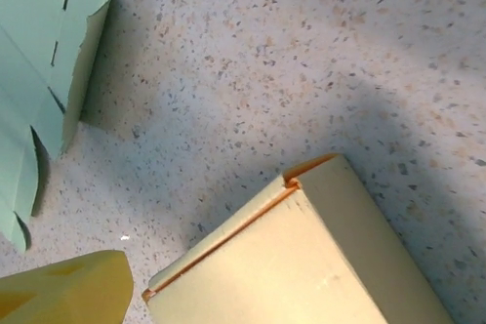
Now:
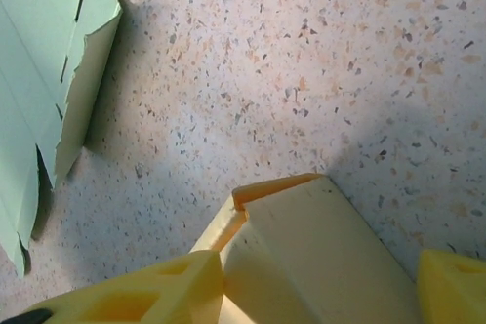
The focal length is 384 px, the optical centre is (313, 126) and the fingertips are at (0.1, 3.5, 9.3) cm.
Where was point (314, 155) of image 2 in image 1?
[282, 94]
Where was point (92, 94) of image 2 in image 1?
[88, 71]
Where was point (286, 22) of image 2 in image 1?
out of view
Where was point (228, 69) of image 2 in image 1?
[210, 37]
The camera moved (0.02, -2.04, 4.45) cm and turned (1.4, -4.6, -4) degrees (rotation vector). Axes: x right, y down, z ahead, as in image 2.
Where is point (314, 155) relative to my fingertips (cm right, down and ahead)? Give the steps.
In image 1: (282, 94)
Lens distortion: small
Corrected for the turn = (282, 94) rotated by (-1.4, 4.6, 4) degrees = (315, 103)
Parallax in y = 103 - 155 = -52 px
Pixels from centre = 103 - 126 = -23 px
Depth = (focal length * move down - pixels from centre * move ahead) / parallax = (384 * (-2.04) - (-23) * 4.45) / (-52) = (-783.36 - (-102.35)) / (-52) = -681.01 / (-52) = 13.1 cm
Right of the camera = (x - centre x) * depth / focal length = (314 - 313) * 13.1 / 384 = 0.0 cm
Down from the camera = (y - centre y) * depth / focal length = (155 - 126) * 13.1 / 384 = 1.0 cm
Offset = (right, down, depth) - fingertips = (0.0, 1.0, 13.1) - (0.1, 3.5, 9.3) = (-0.1, -2.5, 3.8) cm
Between the fingers? no
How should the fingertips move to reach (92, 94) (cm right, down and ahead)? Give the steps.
In image 1: (88, 71)
Lens distortion: small
Corrected for the turn = (88, 71) rotated by (-1.4, 4.6, 4) degrees = (132, 69)
Parallax in x = 132 - 92 = 40 px
Pixels from centre = 132 - 313 = -181 px
Depth = (focal length * move right - pixels from centre * move ahead) / parallax = (384 * 0.02 - (-181) * 4.45) / 40 = (7.68 - (-805.45)) / 40 = 813.13 / 40 = 20.3 cm
Right of the camera: about -11.8 cm
Down from the camera: about -1.8 cm
Offset = (right, down, depth) - fingertips = (-11.8, -1.8, 20.3) - (0.1, 3.5, 9.3) = (-11.9, -5.3, 11.0) cm
Between the fingers? no
